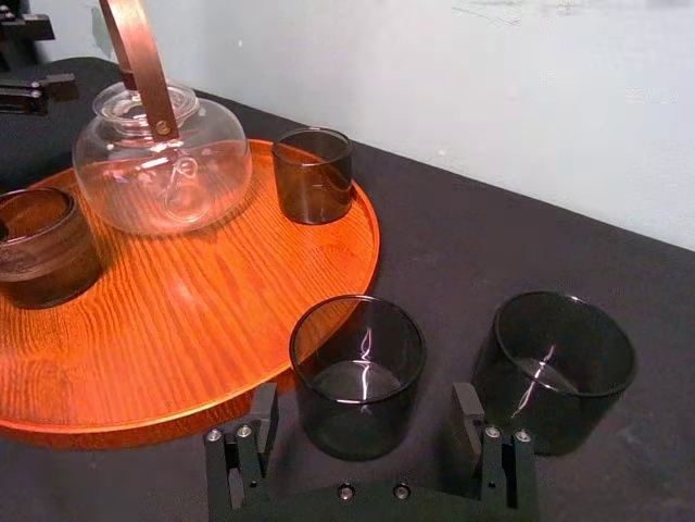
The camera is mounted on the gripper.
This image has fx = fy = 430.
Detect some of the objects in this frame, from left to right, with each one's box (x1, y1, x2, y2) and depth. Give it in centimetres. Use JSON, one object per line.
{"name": "round wooden tray", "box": [0, 141, 380, 448], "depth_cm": 27.8}
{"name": "dark glass cup", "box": [0, 188, 101, 309], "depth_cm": 27.4}
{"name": "clear glass teapot", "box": [73, 0, 252, 234], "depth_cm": 31.4}
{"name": "dark glass cup", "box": [271, 127, 352, 224], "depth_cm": 33.1}
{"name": "dark glass cup", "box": [290, 296, 426, 460], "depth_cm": 26.4}
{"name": "dark glass cup", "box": [473, 291, 636, 455], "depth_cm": 25.8}

